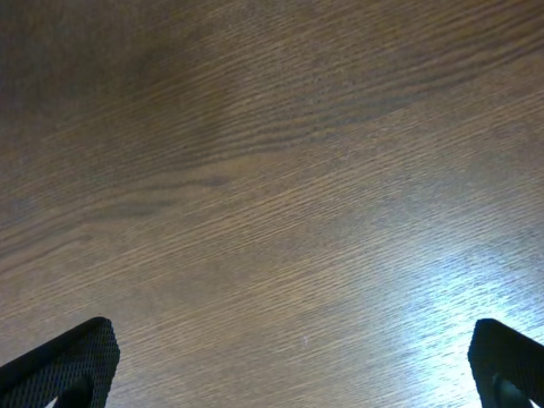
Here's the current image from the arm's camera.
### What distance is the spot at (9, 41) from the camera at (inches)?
9.3

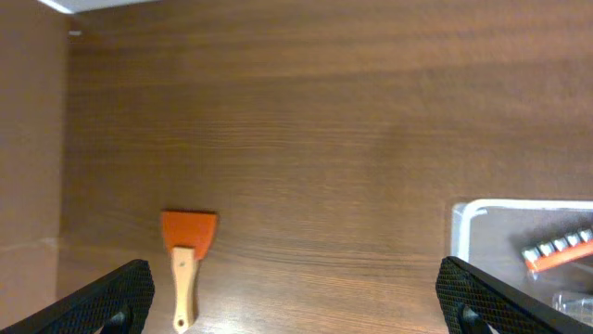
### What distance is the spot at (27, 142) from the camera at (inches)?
19.8

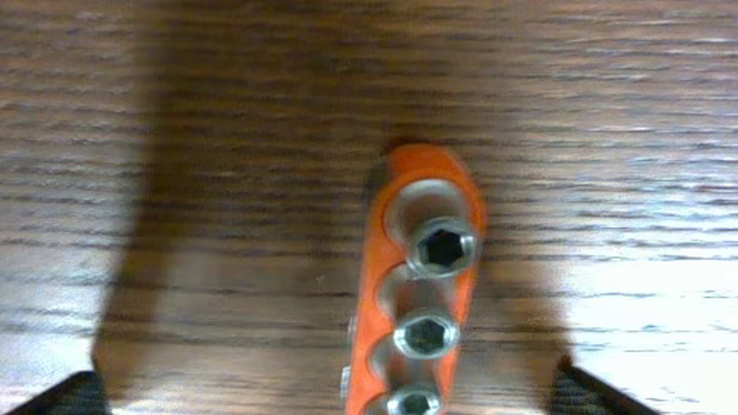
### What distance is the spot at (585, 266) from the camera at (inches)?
3.4

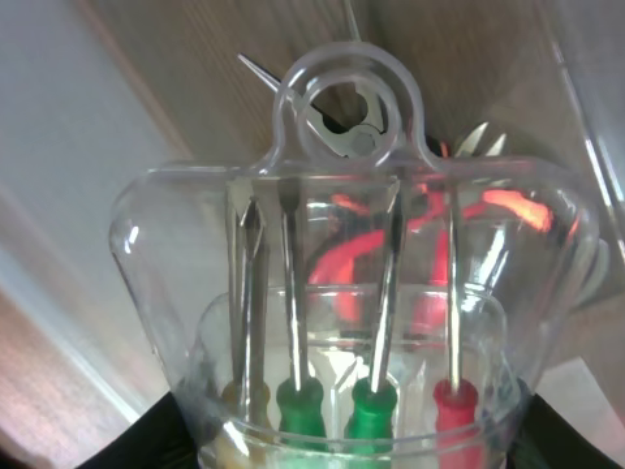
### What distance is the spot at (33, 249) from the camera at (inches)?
9.6

